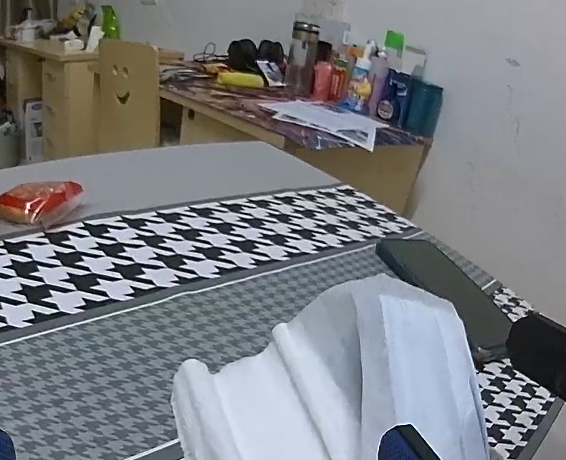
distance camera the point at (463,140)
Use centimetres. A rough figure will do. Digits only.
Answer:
110
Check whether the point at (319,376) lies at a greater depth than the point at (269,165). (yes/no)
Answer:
no
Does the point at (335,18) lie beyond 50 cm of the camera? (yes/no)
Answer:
yes
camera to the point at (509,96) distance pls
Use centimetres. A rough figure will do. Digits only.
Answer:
99
